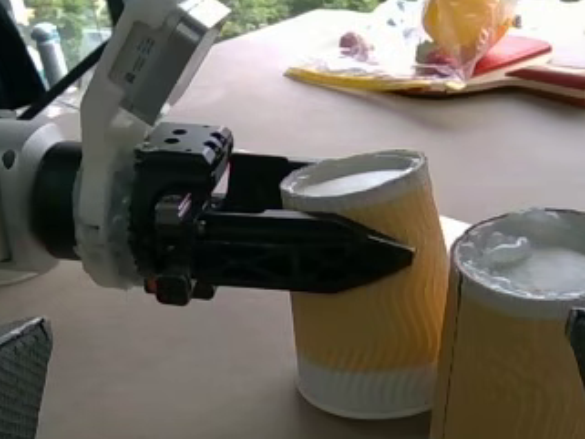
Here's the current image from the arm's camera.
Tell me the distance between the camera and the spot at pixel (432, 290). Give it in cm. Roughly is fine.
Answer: 27 centimeters
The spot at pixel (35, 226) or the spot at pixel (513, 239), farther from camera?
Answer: The spot at pixel (35, 226)
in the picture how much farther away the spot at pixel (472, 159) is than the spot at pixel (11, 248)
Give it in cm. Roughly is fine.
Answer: 19 centimeters
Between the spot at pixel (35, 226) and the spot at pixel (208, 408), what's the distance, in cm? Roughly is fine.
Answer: 10 centimeters
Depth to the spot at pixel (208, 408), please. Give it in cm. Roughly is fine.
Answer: 29 centimeters
